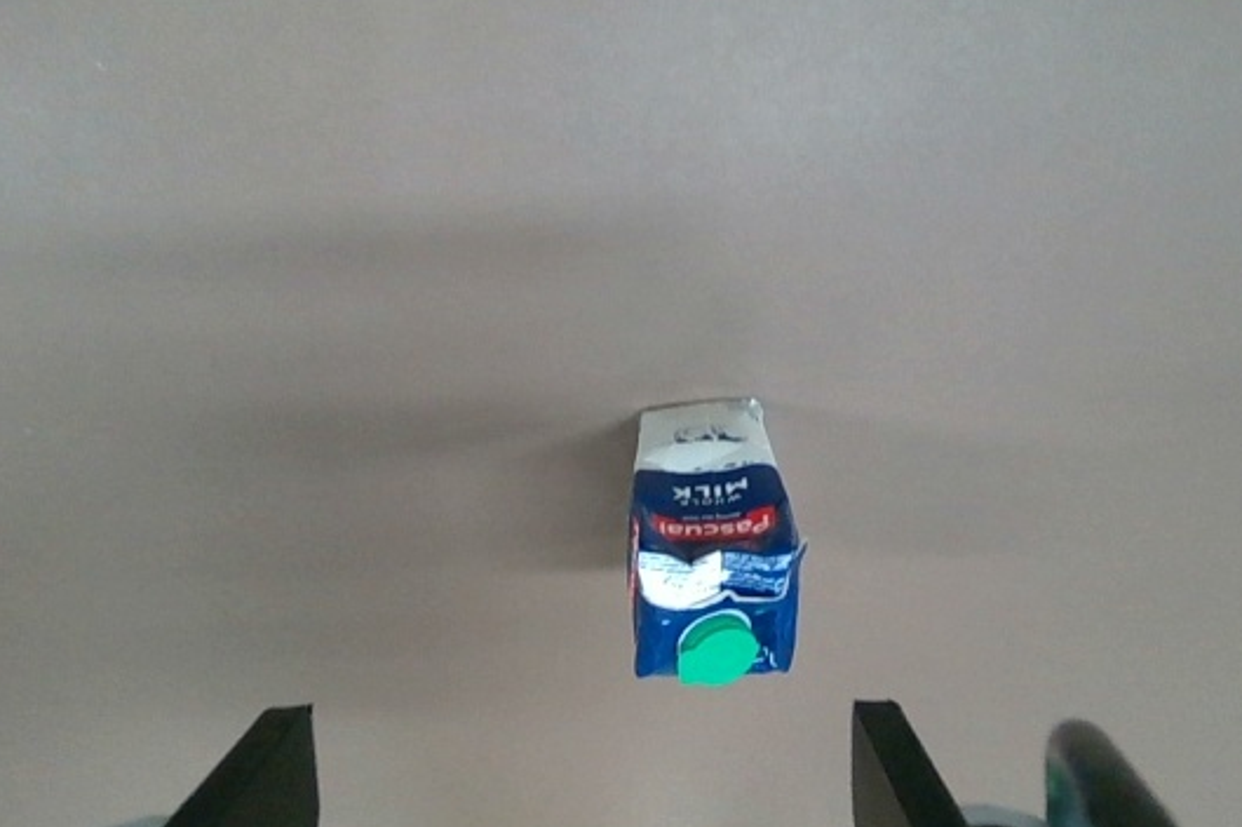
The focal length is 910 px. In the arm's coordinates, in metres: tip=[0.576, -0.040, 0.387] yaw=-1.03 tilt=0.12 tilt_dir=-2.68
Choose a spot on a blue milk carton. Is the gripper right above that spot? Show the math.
Blue milk carton: at (714, 541)
Going straight down, the gripper lands at: (625, 335)
Offset right in the picture ≈ 0.040 m
Offset up in the picture ≈ -0.056 m
Picture right, in the arm's axes = (cos(yaw), sin(yaw)) = (cos(-1.03), sin(-1.03)) = (0.515, -0.857)
Picture up, in the arm's axes = (-sin(yaw), cos(yaw)) = (0.857, 0.515)
Move = offset right × picture right + offset up × picture up = 0.040 × (0.515, -0.857) + (-0.056) × (0.857, 0.515) = (-0.027, -0.063) m
Target = tip + move = (0.576, -0.040) + (-0.027, -0.063) = (0.549, -0.103) m
Length of the move = √((-0.027)² + (-0.063)²) = 0.069 m
Lined up (within 0.02 m)? 0.069 ≥ 0.02, so no
